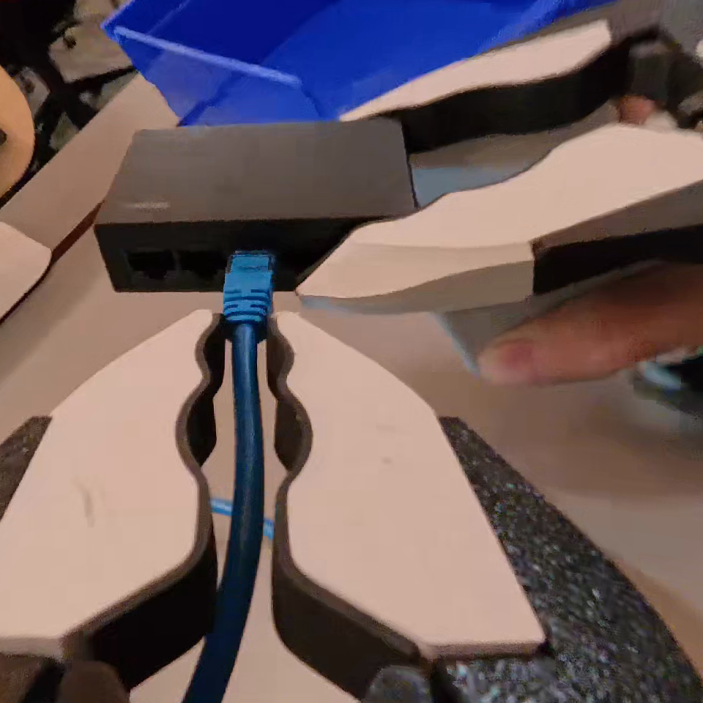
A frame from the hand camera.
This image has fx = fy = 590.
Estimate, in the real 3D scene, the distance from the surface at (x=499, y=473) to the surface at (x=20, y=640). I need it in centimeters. around 6.5 cm
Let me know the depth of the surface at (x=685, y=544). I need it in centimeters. around 20.7 cm
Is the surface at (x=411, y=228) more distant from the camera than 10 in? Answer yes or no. no
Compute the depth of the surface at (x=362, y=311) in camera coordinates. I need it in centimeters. around 14.9 cm
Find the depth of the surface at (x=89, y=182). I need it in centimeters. around 51.9 cm
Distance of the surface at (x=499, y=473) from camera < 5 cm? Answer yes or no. no
